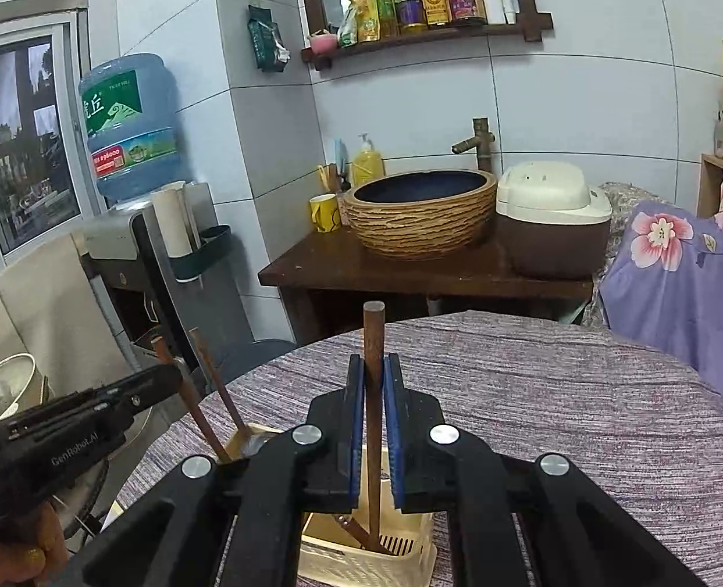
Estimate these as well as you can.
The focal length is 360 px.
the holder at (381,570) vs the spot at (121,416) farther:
the holder at (381,570)
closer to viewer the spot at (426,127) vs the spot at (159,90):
the spot at (159,90)
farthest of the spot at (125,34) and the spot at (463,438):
the spot at (125,34)
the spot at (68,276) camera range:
79.8 cm
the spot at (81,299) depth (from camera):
84.0 cm
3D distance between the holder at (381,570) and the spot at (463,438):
15.2 cm
